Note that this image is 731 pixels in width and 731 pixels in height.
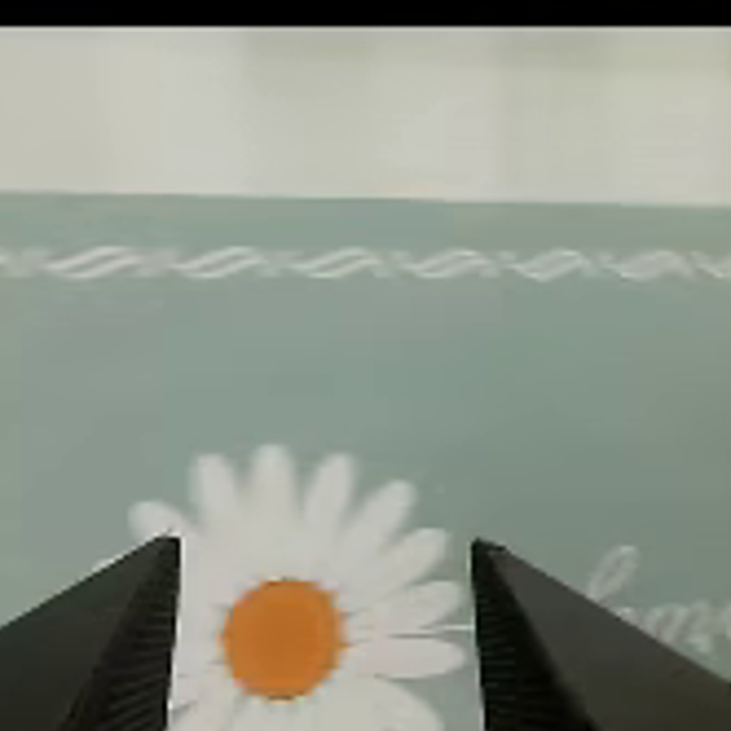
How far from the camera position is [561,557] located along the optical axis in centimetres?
34.0

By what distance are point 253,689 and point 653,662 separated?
9.52 inches

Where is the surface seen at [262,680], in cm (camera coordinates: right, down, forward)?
(-3.1, 9.3, 30.9)

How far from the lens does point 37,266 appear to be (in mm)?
280

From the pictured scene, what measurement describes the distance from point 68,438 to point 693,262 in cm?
20.3

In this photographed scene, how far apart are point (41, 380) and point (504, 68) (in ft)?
0.529

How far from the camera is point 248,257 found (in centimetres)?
29.8

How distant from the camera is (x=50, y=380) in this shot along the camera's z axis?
0.931 feet

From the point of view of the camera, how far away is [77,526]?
28.9 centimetres

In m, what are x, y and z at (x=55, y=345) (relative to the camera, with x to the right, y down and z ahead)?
(-0.083, -0.005, 0.283)

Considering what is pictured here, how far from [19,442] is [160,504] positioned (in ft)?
0.138

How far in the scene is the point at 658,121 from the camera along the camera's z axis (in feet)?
1.102

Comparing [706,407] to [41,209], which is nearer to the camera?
[41,209]

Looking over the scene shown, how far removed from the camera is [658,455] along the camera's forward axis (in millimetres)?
349

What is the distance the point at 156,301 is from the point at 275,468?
5.9 centimetres

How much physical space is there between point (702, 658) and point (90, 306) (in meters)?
0.236

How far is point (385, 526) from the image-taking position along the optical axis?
31.9cm

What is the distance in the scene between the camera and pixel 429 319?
318mm

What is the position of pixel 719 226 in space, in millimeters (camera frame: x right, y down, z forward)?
(115, -45, 348)
